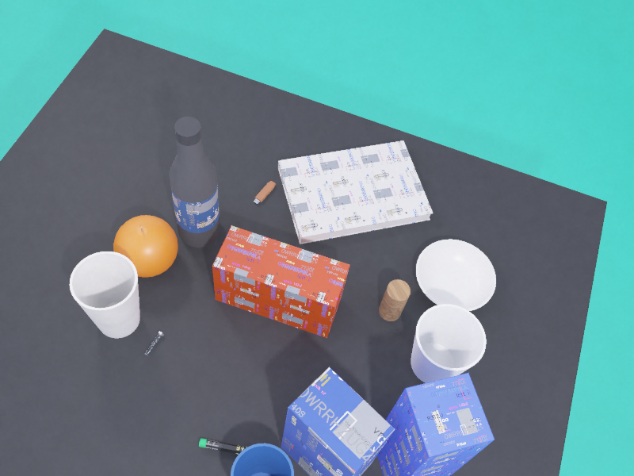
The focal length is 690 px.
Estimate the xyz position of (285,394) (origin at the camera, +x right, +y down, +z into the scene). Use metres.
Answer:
(-0.040, 0.201, 0.886)

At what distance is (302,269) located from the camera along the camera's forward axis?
86.6 centimetres

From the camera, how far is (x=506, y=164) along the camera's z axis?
6.822 feet

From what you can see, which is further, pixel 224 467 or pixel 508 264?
pixel 508 264

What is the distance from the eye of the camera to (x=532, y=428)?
89.2 centimetres

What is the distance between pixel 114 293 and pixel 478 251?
0.507 m

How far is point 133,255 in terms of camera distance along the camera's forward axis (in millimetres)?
893

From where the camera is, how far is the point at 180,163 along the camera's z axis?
841 millimetres

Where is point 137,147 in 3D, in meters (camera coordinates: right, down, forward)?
(-0.276, -0.138, 1.061)

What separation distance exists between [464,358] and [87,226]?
1.815ft

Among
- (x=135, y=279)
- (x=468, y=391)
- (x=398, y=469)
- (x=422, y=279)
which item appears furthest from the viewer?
(x=422, y=279)

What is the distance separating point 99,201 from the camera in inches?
39.65

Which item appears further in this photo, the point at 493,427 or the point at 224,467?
the point at 493,427

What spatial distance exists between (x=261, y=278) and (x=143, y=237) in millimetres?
169

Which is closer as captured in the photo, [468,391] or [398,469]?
[468,391]

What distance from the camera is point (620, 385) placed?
5.742 ft

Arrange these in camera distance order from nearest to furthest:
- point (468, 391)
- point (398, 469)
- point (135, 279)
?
point (468, 391), point (398, 469), point (135, 279)

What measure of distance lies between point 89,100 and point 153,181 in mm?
191

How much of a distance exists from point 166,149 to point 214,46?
125.4cm

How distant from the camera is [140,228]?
0.901 metres

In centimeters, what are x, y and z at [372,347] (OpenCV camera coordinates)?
(7.5, 14.8, 92.9)

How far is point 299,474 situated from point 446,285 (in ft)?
1.094

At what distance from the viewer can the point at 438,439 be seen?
0.663 metres
